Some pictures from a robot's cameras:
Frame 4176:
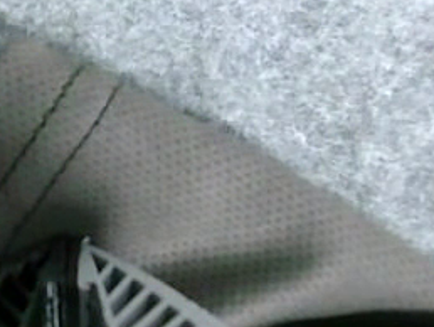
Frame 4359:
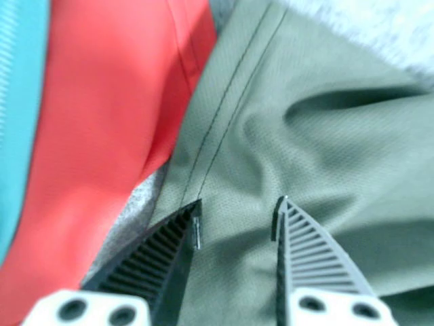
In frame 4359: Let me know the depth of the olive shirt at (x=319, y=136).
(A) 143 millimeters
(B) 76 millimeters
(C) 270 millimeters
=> (A)
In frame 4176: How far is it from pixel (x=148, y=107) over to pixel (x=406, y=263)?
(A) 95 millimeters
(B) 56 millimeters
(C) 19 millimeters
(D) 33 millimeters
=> (B)
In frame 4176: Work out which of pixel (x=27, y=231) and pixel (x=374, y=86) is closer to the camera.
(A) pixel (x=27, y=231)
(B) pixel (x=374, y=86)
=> (A)
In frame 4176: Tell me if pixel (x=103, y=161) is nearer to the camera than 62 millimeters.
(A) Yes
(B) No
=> (B)
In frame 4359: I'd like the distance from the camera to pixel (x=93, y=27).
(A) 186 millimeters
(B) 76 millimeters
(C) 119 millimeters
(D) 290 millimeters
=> (C)
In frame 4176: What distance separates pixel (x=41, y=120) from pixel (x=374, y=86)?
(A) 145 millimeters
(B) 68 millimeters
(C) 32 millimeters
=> (B)
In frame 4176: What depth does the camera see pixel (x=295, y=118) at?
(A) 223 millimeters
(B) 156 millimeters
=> (B)
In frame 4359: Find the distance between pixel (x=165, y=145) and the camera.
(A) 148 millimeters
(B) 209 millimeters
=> (A)
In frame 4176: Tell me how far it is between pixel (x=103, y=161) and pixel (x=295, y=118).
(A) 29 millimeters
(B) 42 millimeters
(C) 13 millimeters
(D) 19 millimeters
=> (B)
